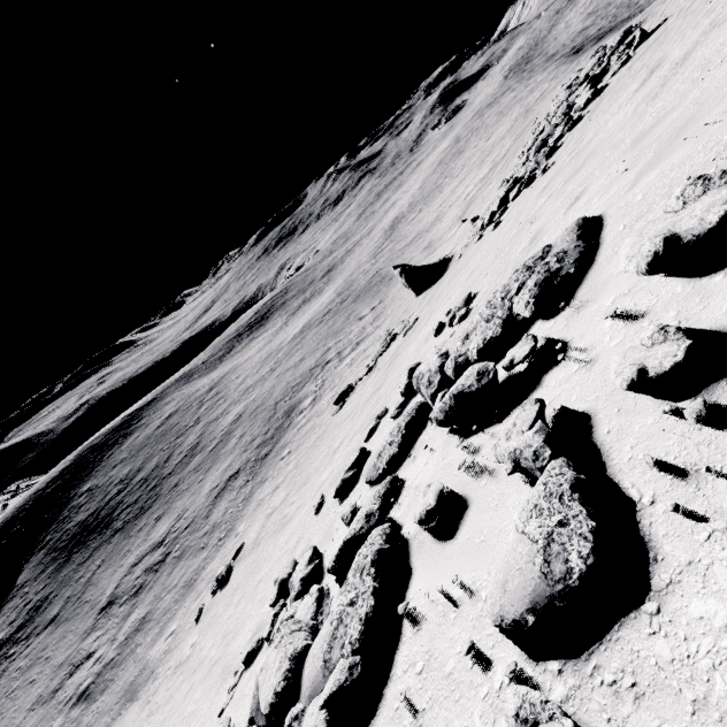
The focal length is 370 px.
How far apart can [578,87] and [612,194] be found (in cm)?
2129

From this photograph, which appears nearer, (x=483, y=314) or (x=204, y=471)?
(x=483, y=314)

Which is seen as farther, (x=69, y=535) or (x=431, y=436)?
(x=69, y=535)

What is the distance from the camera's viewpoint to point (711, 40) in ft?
21.7

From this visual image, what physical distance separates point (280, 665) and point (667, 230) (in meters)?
5.78

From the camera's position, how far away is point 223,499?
867 inches

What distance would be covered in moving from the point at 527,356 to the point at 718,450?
2.28 m

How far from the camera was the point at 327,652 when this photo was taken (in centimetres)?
364

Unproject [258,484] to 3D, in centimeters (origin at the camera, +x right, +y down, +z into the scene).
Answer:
(-559, 645, 1952)

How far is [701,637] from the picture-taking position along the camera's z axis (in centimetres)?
148

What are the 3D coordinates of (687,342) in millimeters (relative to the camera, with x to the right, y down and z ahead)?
(2001, -131, 2276)

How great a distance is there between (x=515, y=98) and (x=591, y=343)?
5759cm

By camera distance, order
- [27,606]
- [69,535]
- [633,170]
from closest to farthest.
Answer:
1. [633,170]
2. [27,606]
3. [69,535]

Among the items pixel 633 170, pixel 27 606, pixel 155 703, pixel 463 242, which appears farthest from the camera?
pixel 27 606

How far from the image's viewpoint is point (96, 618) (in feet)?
75.2

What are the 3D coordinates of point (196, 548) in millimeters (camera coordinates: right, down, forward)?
(-9232, 10184, 20262)

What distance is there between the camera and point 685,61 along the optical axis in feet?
23.6

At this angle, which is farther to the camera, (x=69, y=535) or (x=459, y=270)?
(x=69, y=535)

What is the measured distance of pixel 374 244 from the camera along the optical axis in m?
51.6

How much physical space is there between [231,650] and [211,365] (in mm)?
56494

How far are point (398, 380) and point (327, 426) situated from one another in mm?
6335

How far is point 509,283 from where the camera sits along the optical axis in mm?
5864

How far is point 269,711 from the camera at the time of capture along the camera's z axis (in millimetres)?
3804
